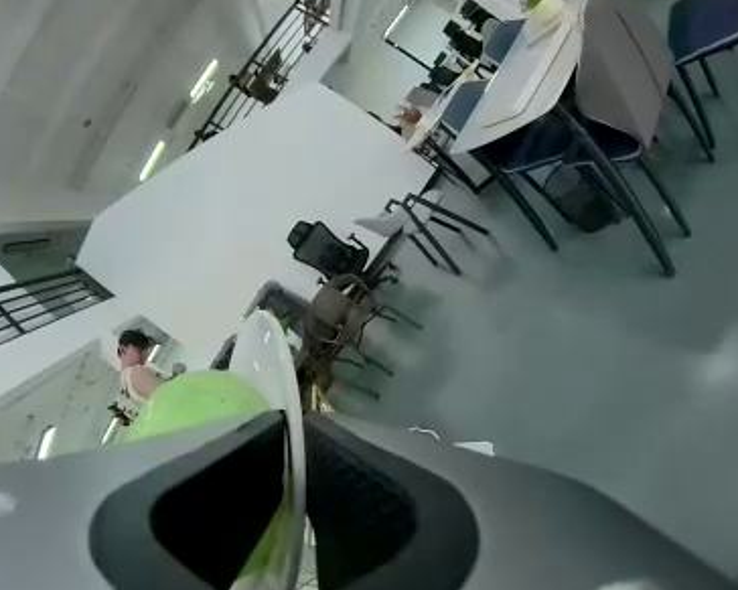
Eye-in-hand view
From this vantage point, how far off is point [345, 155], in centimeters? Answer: 362.4
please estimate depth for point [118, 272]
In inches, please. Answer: 133.7
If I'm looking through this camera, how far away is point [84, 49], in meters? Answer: 2.733
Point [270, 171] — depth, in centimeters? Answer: 349.9
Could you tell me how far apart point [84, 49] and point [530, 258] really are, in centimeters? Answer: 667.9
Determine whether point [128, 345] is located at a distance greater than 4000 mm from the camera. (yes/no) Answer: No
